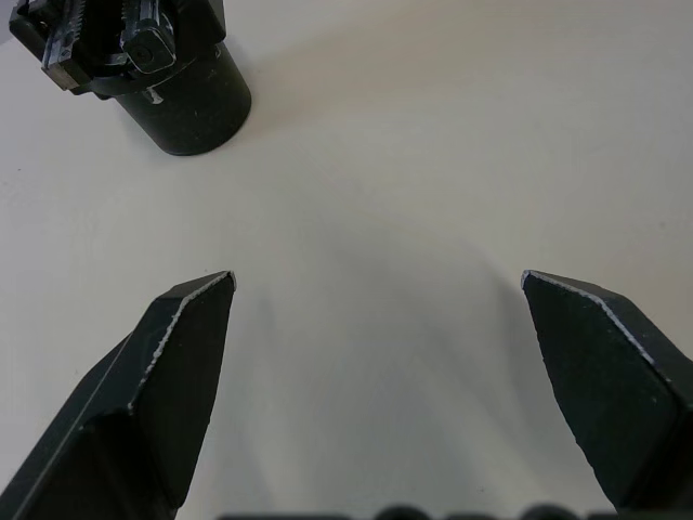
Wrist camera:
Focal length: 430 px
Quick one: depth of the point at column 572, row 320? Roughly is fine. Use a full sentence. The point at column 572, row 320 lies at roughly 80mm from the camera.
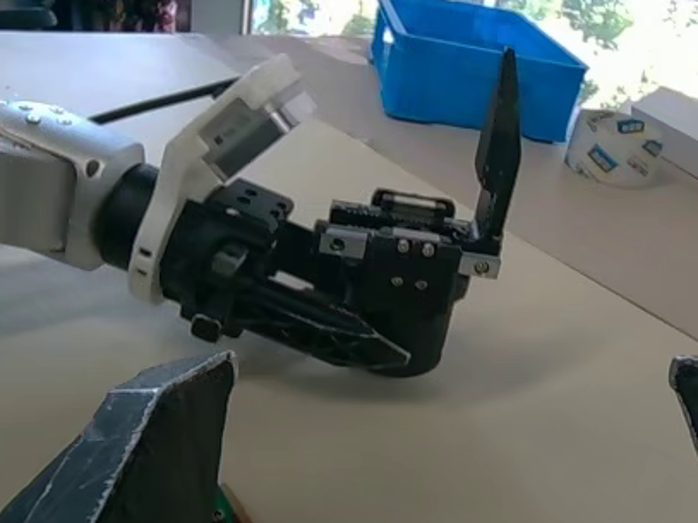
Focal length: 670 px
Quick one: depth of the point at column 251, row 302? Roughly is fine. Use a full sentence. The point at column 251, row 302 lies at roughly 273mm from the camera.
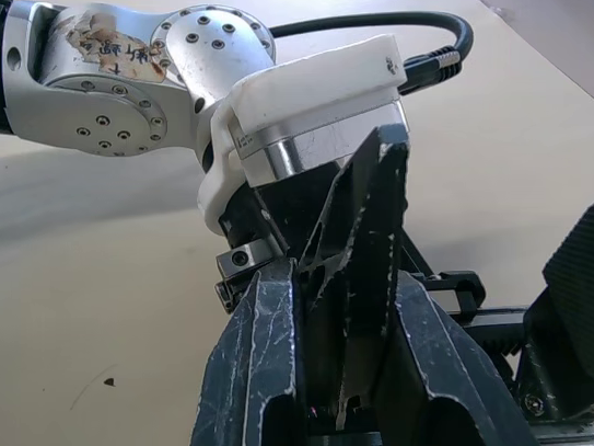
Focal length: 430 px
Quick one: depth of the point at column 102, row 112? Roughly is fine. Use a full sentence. The point at column 102, row 112 lies at roughly 175mm from the camera.
